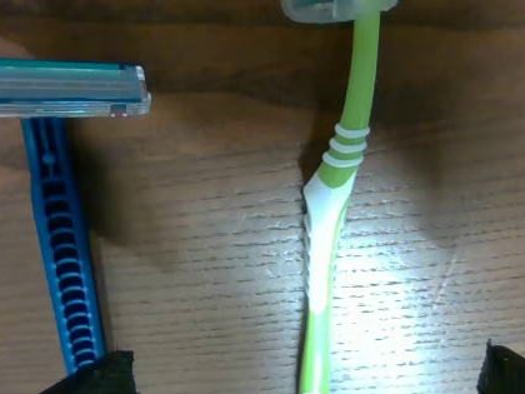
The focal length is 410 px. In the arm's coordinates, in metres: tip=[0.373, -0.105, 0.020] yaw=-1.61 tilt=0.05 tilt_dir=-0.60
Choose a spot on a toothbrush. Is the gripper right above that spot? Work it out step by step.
Toothbrush: pixel (321, 270)
Where the gripper would land: (293, 297)
Gap right in the image: about 0.007 m
Gap up in the image: about 0.013 m
Image right, in the arm's axes = (cos(yaw), sin(yaw)) = (cos(-1.61), sin(-1.61)) = (-0.039, -0.999)
Image up, in the arm's axes = (-sin(yaw), cos(yaw)) = (0.999, -0.039)
Move = gap right * image right + gap up * image up = 0.007 * (-0.039, -0.999) + 0.013 * (0.999, -0.039) = (0.013, -0.007) m
New position = tip + move = (0.373, -0.105) + (0.013, -0.007) = (0.386, -0.112) m
Distance to move = sqrt(0.013^2 + (-0.007)^2) = 0.015 m
Lined up (within 0.02 m)? 0.015 < 0.02, so yes
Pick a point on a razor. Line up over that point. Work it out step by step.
Razor: pixel (55, 225)
Where the gripper would land: (293, 297)
Gap right in the image: about -0.060 m
Gap up in the image: about 0.028 m
Image right, in the arm's axes = (cos(yaw), sin(yaw)) = (cos(-1.61), sin(-1.61)) = (-0.039, -0.999)
Image up, in the arm's axes = (-sin(yaw), cos(yaw)) = (0.999, -0.039)
Move = gap right * image right + gap up * image up = -0.060 * (-0.039, -0.999) + 0.028 * (0.999, -0.039) = (0.030, 0.059) m
New position = tip + move = (0.373, -0.105) + (0.030, 0.059) = (0.403, -0.046) m
Distance to move = sqrt(0.030^2 + 0.059^2) = 0.066 m
Already lined up (within 0.02 m)? 0.066 >= 0.02, so no
